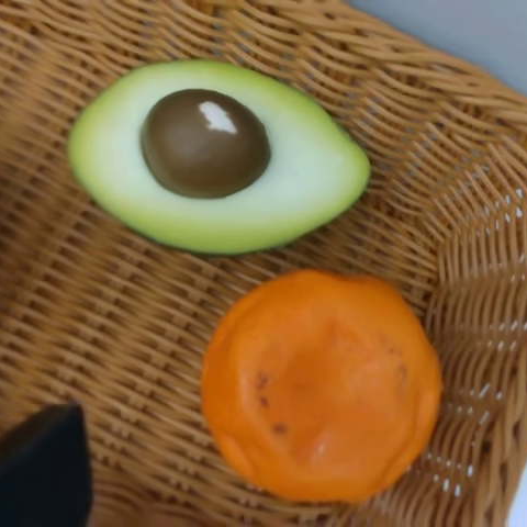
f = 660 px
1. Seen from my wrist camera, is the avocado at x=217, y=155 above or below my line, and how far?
3.0 cm up
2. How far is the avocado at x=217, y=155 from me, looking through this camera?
Roughly 19.8 cm
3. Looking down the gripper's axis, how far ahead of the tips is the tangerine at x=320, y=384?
Roughly 6.2 cm
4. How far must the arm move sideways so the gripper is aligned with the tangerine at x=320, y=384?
0.8 cm left
